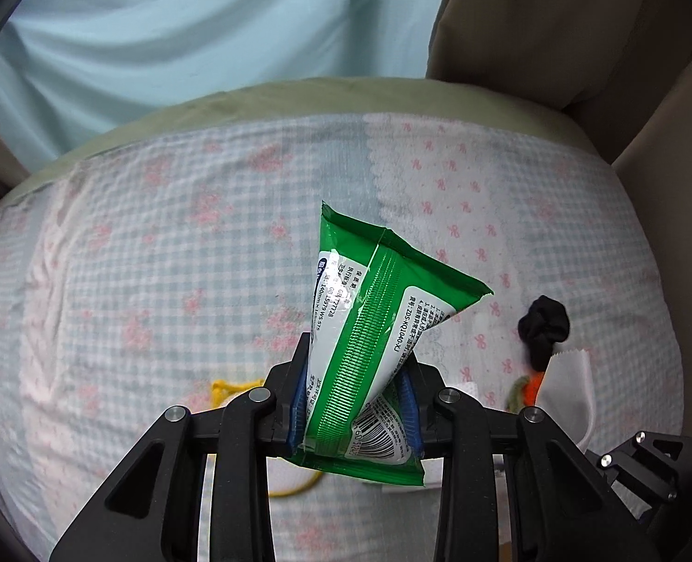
excess range of point (140, 116) relative to point (462, 330) (millimeters) ... 258
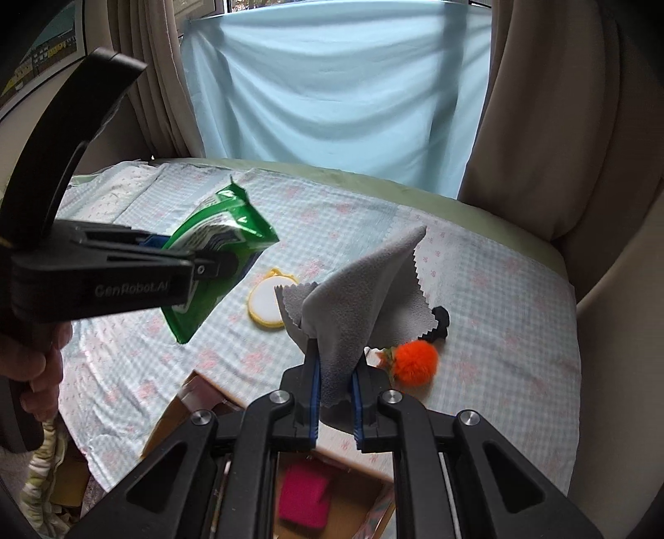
excess range of point (284, 185) relative to point (452, 283) (millimeters) ... 209
